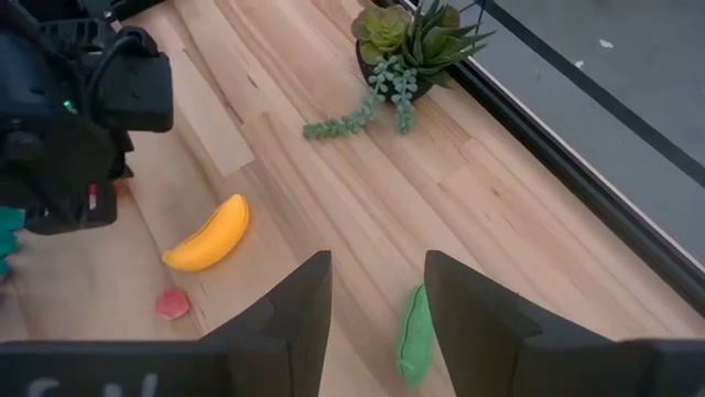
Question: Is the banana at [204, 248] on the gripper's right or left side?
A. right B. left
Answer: B

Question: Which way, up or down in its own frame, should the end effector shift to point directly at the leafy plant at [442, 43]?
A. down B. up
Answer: B

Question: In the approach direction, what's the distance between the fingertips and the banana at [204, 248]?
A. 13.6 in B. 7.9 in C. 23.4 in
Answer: B

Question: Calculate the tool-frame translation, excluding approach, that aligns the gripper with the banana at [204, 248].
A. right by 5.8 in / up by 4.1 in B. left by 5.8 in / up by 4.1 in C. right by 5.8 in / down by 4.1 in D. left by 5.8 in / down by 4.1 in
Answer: D

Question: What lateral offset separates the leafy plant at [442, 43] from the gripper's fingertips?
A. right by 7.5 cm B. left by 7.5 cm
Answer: A

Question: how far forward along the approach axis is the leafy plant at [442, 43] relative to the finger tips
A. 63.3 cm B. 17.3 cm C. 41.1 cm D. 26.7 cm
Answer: D

